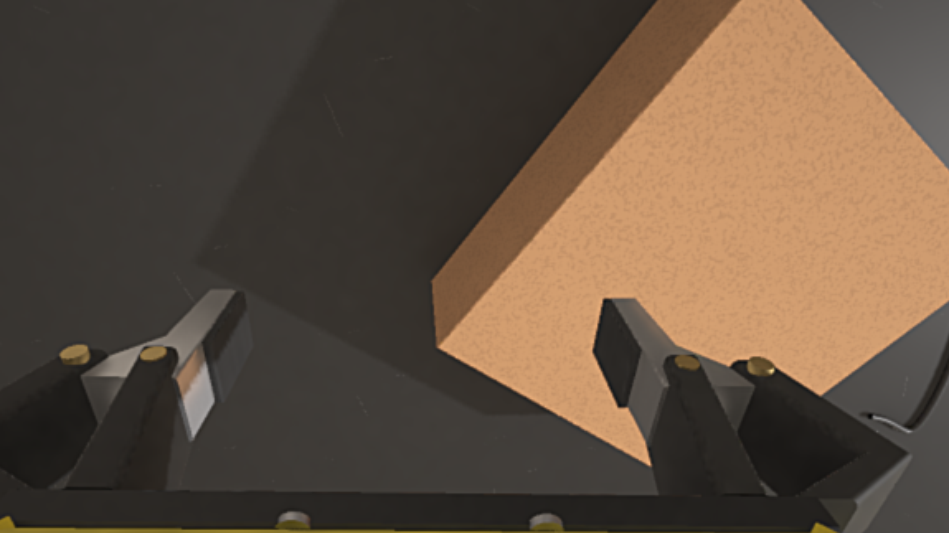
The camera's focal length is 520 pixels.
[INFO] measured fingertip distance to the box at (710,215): 20.9 centimetres.
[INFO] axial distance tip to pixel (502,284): 14.2 centimetres.
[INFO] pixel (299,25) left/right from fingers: Left 7.2 centimetres.
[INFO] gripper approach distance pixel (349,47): 21.9 centimetres.
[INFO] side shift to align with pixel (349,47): Left 4.5 centimetres.
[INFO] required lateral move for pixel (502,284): Right.
